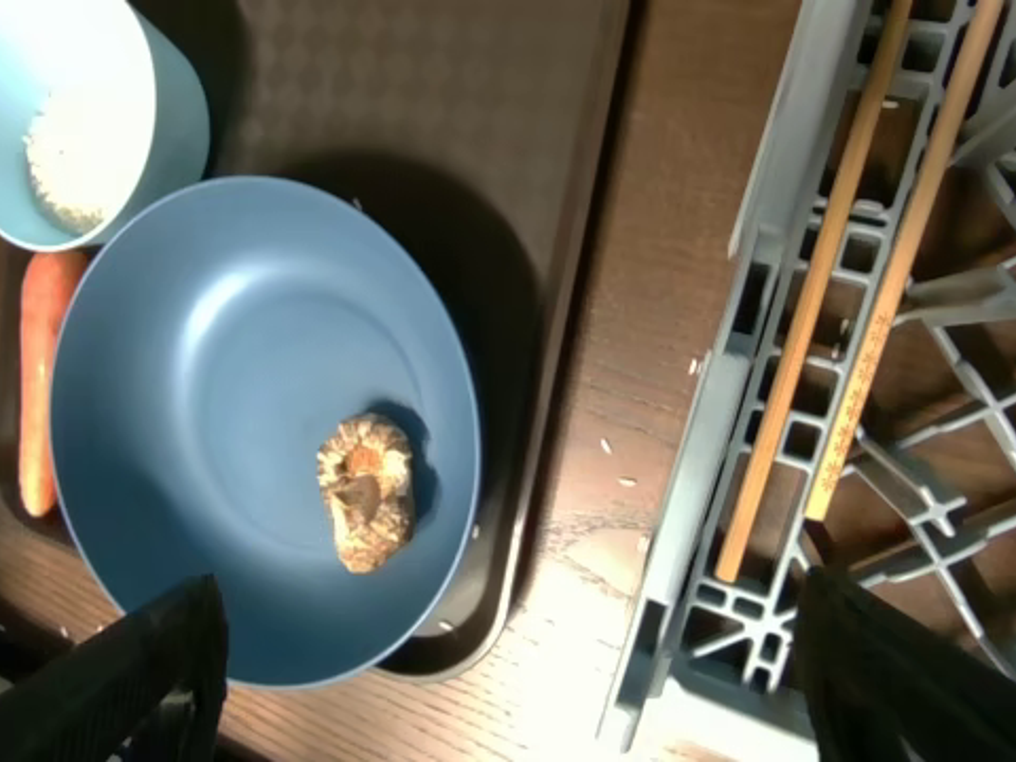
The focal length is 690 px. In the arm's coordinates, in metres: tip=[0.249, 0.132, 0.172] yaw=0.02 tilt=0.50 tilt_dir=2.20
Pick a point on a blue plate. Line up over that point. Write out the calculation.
Blue plate: pixel (257, 327)
Spot straight below the gripper: (658, 456)
Gap right in the image ≈ -0.180 m
Gap up in the image ≈ 0.052 m
Image right, in the arm's axes = (cos(yaw), sin(yaw)) = (cos(0.02), sin(0.02)) = (1.000, 0.020)
Image up, in the arm's axes = (-sin(yaw), cos(yaw)) = (-0.020, 1.000)
Move = gap right × image right + gap up × image up = -0.180 × (1.000, 0.020) + 0.052 × (-0.020, 1.000) = (-0.181, 0.048) m
Goal = tip + move = (0.249, 0.132) + (-0.181, 0.048) = (0.068, 0.180) m
Distance to move = √((-0.181)² + 0.048²) = 0.187 m
Lined up before the move (within 0.02 m)? 0.187 ≥ 0.02, so no
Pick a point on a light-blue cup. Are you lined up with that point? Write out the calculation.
Light-blue cup: pixel (45, 45)
Spot straight below the gripper: (658, 456)
Gap right in the image ≈ -0.277 m
Gap up in the image ≈ 0.183 m
Image right, in the arm's axes = (cos(yaw), sin(yaw)) = (cos(0.02), sin(0.02)) = (1.000, 0.020)
Image up, in the arm's axes = (-sin(yaw), cos(yaw)) = (-0.020, 1.000)
Move = gap right × image right + gap up × image up = -0.277 × (1.000, 0.020) + 0.183 × (-0.020, 1.000) = (-0.281, 0.177) m
Goal = tip + move = (0.249, 0.132) + (-0.281, 0.177) = (-0.032, 0.309) m
Distance to move = √((-0.281)² + 0.177²) = 0.332 m
Lined up (within 0.02 m)? 0.332 ≥ 0.02, so no
